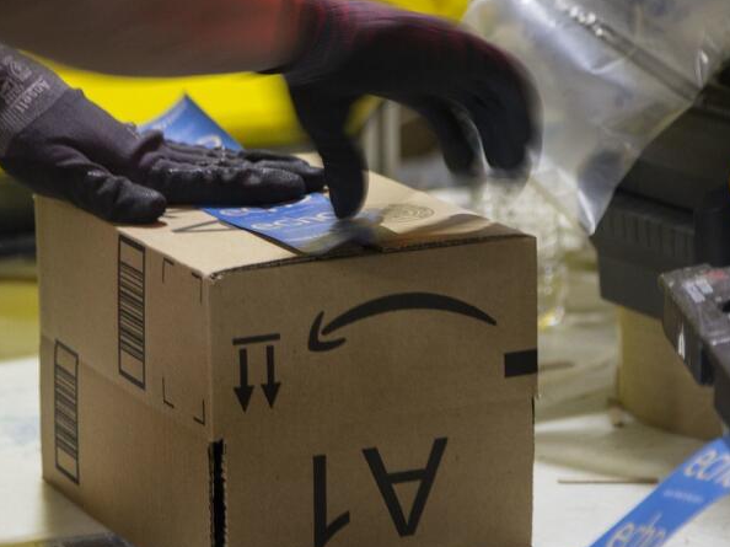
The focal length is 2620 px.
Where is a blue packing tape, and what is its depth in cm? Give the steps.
Position in the image: (264, 220)
Edges: (155, 117), (364, 241)
Size in the image = √((364 - 155)² + (241 - 117)²) = 243 px
Physical size ≈ 12.3 cm
Distance = focal length × physical size / size in the image = 2620 × 12.3 / 243 = 132.6 cm
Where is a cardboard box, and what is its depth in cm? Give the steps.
Position in the image: (294, 393)
Edges: (42, 371), (532, 411)
Size in the image = √((532 - 42)² + (411 - 371)²) = 492 px
Physical size ≈ 24.2 cm
Distance = focal length × physical size / size in the image = 2620 × 24.2 / 492 = 128.9 cm
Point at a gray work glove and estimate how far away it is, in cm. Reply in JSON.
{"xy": [94, 143], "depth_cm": 136.6}
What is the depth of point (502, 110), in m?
1.255
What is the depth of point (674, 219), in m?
1.469
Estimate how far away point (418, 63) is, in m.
1.218
